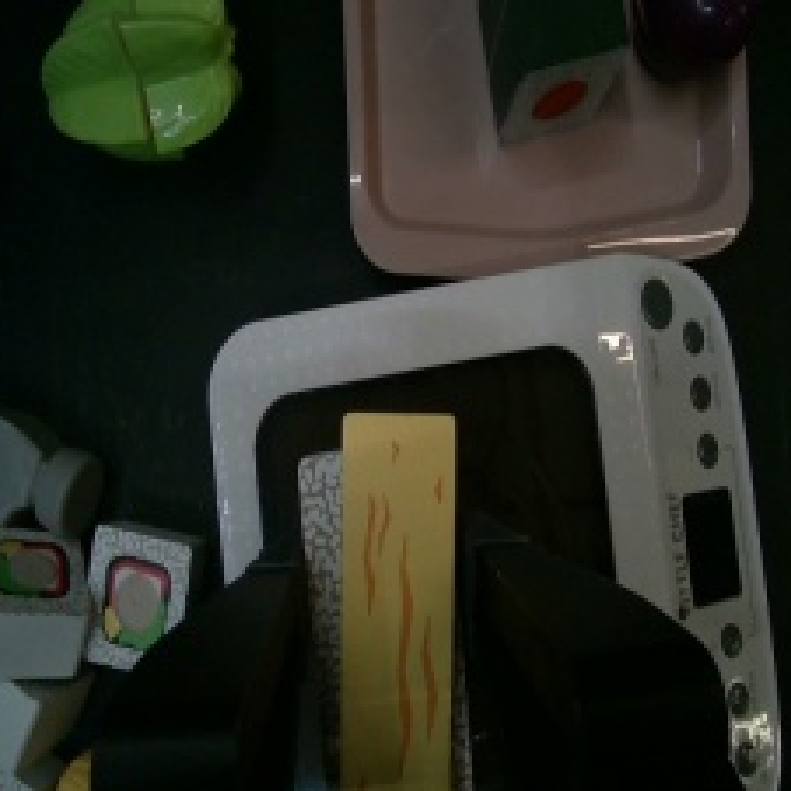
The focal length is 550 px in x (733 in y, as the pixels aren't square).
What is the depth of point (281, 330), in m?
0.185
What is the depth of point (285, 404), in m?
0.185
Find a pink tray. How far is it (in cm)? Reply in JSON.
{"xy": [663, 169], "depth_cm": 20.5}
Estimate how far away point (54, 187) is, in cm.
21.6
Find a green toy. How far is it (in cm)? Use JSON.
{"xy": [131, 78], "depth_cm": 18.6}
